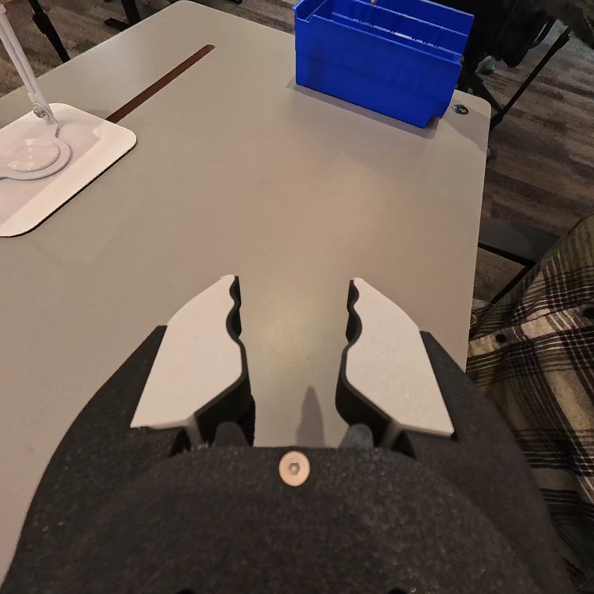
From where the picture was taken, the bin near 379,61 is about 40.7 centimetres away.
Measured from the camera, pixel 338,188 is 38.1 centimetres away.
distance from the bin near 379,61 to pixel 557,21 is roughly 441.9 centimetres
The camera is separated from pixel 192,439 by 6.3 centimetres.
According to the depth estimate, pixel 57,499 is 4.7 centimetres from the camera.
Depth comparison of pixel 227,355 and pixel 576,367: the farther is pixel 576,367.
